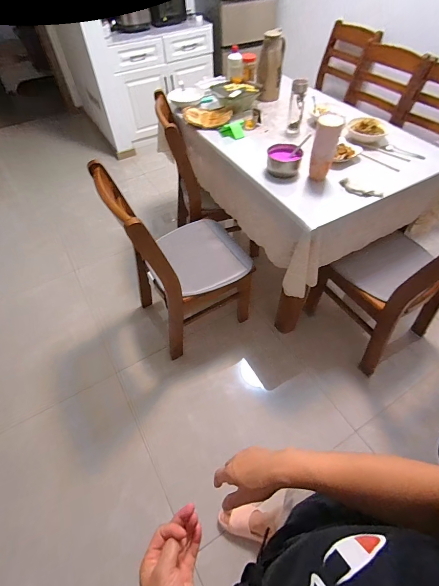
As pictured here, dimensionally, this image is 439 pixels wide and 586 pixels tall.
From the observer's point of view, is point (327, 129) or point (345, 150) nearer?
point (327, 129)

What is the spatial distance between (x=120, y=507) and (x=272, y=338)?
41.03 inches

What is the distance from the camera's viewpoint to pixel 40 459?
1297mm

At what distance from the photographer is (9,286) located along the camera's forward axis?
1.945 meters

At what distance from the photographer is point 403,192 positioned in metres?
1.198

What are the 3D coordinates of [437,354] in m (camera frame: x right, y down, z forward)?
(1.089, 0.308, 1.520)

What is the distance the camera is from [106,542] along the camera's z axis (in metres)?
1.100

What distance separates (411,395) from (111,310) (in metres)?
1.617

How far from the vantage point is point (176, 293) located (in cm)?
115.9

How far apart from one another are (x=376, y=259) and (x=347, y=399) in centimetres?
69.3

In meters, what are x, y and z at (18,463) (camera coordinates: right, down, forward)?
(-0.846, 0.717, 1.280)

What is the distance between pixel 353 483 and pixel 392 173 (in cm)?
121.9

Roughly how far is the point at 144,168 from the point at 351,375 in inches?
86.73

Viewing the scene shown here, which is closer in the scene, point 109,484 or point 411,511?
point 411,511

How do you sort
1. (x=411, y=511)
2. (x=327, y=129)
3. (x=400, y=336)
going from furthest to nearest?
(x=400, y=336)
(x=327, y=129)
(x=411, y=511)

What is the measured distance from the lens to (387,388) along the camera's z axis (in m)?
1.576

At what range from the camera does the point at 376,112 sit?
79.33 inches

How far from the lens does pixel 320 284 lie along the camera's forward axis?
147.6cm

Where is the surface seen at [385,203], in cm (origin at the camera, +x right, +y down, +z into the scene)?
(63.1, -34.0, 115.8)

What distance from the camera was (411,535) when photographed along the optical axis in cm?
22.5

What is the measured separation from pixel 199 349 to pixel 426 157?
1.314m

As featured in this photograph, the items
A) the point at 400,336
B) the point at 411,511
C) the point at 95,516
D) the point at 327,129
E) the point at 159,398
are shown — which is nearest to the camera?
the point at 411,511
